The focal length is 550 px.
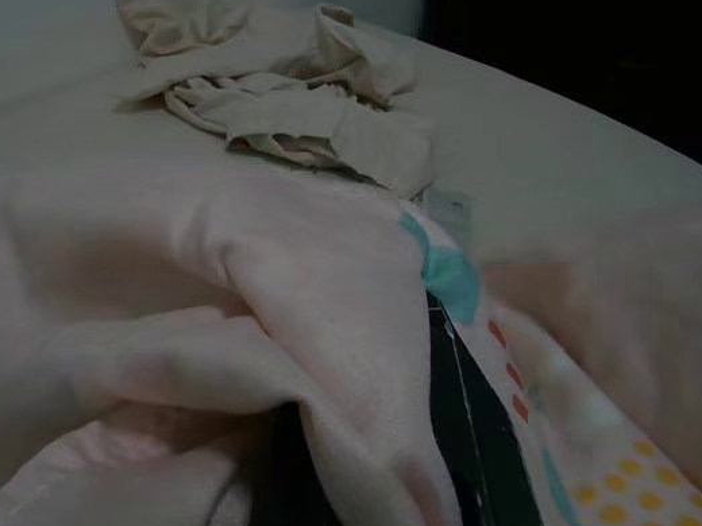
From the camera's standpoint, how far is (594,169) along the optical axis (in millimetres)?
854

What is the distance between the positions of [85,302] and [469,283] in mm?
77

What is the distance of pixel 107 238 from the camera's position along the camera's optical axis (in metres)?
0.098

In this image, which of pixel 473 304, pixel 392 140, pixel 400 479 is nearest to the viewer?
pixel 400 479

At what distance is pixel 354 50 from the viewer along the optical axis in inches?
29.72

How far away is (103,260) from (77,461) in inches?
1.45

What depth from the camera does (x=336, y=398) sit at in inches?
2.52

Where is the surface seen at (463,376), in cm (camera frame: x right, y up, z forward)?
(1.4, -1.4, 7.1)

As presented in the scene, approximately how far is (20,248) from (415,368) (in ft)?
0.306

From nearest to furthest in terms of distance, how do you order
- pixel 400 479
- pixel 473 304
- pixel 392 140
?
pixel 400 479, pixel 473 304, pixel 392 140

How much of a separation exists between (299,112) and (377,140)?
114 millimetres

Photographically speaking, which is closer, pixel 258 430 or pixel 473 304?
pixel 258 430

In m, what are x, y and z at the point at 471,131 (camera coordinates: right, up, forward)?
(0.191, 0.208, 0.864)

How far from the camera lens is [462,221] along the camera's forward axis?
710 mm

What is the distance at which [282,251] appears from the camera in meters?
0.079

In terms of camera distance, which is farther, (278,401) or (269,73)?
(269,73)

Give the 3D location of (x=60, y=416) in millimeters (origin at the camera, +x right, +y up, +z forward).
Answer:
(-46, -24, 88)

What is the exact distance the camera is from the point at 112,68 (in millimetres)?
895

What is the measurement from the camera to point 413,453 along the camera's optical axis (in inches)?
2.46

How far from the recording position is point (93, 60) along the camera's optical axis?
2.860ft

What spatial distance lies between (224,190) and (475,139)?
0.805m

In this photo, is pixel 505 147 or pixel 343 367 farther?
pixel 505 147

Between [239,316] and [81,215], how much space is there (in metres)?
0.045
